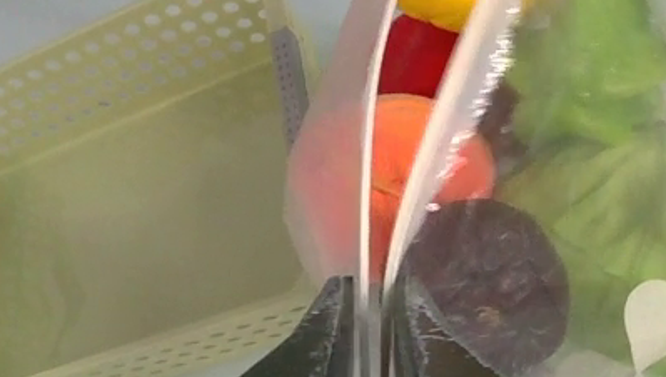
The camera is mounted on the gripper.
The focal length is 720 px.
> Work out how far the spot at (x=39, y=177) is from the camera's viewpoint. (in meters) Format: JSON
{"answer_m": 0.535}
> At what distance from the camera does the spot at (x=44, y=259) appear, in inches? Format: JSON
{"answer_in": 19.8}
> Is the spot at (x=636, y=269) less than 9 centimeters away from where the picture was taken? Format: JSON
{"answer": false}
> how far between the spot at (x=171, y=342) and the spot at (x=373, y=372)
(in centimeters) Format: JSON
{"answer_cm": 24.2}
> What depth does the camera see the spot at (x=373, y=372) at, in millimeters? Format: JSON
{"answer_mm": 121}
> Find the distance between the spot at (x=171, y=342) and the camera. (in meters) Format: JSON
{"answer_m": 0.344}
